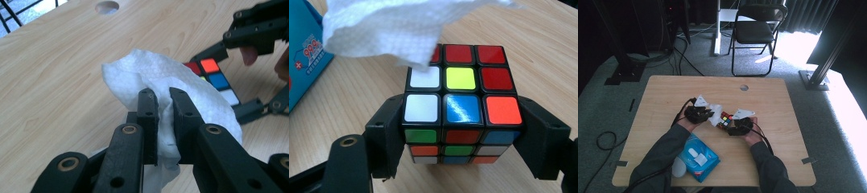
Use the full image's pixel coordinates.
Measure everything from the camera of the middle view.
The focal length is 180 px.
- grip width for the scrambled colour cube located at (459,96) (mm): 50
- depth to the tissue located at (401,28) (mm): 78
- the scrambled colour cube located at (459,96) depth estimate (mm): 80
